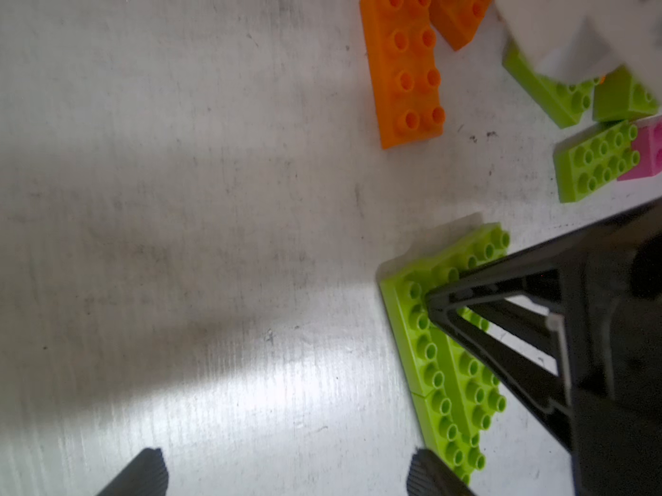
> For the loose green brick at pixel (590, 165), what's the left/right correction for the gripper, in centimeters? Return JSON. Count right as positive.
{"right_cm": 18.6}
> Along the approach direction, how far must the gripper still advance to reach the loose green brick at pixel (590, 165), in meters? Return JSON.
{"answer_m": 0.142}
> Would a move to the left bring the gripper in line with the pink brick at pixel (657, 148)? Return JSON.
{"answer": false}
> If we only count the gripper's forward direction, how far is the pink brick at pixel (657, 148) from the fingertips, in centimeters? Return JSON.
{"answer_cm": 16.2}
